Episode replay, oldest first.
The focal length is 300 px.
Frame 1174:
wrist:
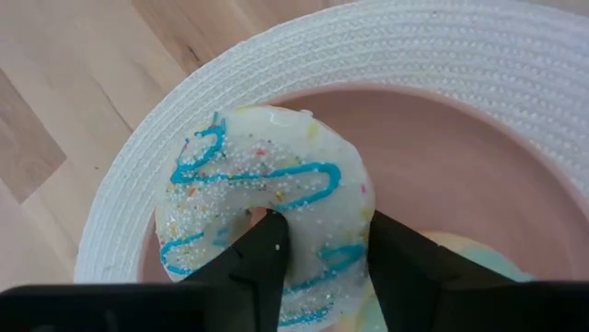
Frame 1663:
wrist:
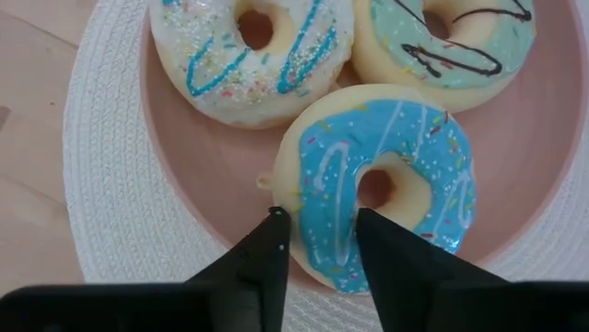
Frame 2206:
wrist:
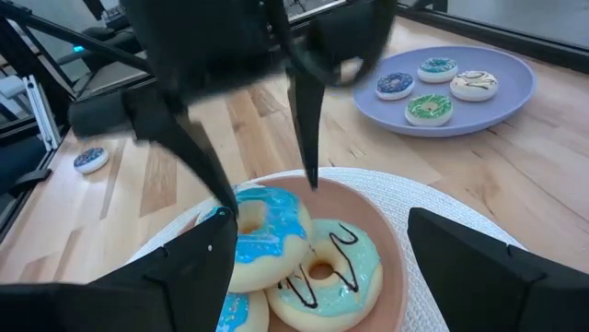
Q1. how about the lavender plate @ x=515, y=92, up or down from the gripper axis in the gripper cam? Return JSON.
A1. {"value": "up"}

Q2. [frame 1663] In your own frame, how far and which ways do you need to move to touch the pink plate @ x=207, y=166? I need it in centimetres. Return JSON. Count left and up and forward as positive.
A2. {"left_cm": 4.8, "up_cm": 1.0, "forward_cm": 2.5}

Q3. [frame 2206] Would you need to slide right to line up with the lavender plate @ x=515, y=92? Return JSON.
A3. {"value": true}

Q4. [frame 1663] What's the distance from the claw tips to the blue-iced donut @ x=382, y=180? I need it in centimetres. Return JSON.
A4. {"value_cm": 3.7}

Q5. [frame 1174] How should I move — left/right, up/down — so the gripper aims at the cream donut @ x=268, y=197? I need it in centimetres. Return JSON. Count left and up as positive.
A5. {"left_cm": 1.9, "up_cm": 1.5}

